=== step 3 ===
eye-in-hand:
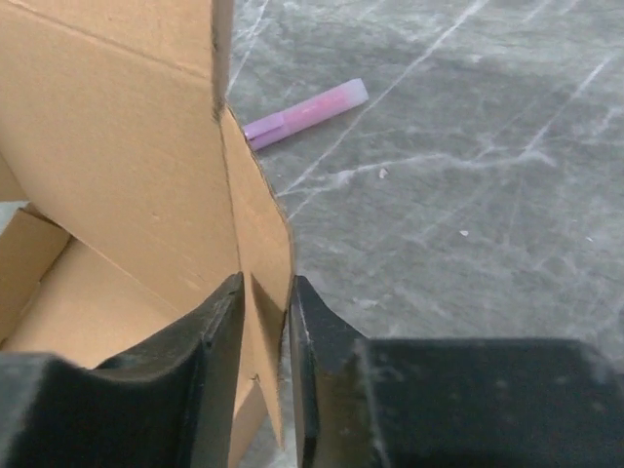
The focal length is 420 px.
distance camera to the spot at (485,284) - 12 inches
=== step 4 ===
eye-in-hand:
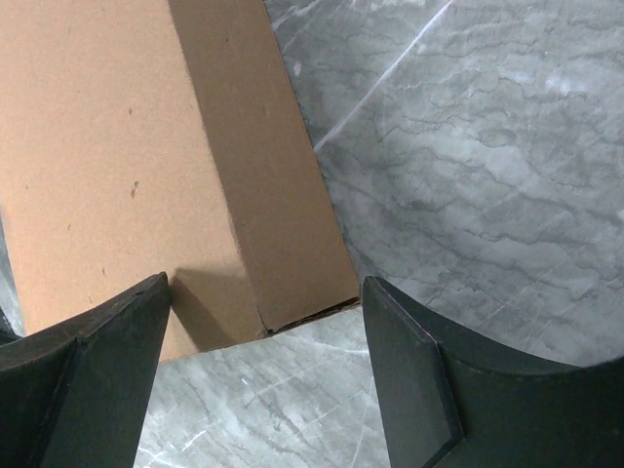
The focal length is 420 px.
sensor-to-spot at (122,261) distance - 6 inches
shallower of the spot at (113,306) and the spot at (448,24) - the spot at (113,306)
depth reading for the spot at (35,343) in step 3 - 15 inches
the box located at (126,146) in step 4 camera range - 6 inches
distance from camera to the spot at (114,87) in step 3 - 6 inches
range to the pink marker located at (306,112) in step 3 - 14 inches
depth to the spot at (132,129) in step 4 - 6 inches
